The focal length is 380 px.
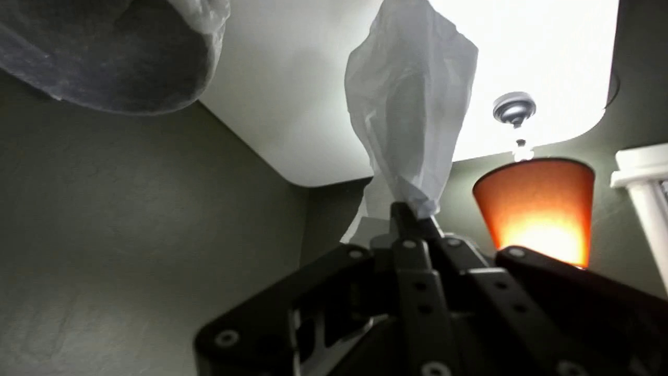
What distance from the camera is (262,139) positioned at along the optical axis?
991 mm

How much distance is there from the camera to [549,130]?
875 mm

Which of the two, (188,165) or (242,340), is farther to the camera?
(188,165)

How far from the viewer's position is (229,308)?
830 millimetres

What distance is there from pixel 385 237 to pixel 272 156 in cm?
93.0

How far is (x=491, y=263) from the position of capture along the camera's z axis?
11.9 cm

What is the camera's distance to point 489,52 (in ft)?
2.285

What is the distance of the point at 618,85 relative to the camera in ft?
2.532

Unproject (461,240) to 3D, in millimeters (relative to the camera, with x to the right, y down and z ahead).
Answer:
(42, 17, 130)

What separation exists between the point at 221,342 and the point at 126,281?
64.8cm

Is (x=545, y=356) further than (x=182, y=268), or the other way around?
(x=182, y=268)

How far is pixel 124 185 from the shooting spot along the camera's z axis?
26.29 inches

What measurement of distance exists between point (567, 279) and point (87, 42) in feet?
1.911

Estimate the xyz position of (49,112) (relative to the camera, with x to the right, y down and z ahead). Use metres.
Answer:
(-0.434, -0.118, 0.581)

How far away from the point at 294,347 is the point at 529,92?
82.6 centimetres

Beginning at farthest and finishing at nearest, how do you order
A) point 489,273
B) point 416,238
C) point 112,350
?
point 112,350
point 416,238
point 489,273

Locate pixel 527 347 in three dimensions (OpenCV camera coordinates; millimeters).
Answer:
(37, 31, 74)

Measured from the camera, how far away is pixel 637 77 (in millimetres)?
748

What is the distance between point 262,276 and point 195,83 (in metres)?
0.618

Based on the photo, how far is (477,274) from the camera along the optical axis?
103 millimetres

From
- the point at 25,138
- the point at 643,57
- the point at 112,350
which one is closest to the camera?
the point at 25,138

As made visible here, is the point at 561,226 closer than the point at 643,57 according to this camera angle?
Yes

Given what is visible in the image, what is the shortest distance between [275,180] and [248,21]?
1.642 ft
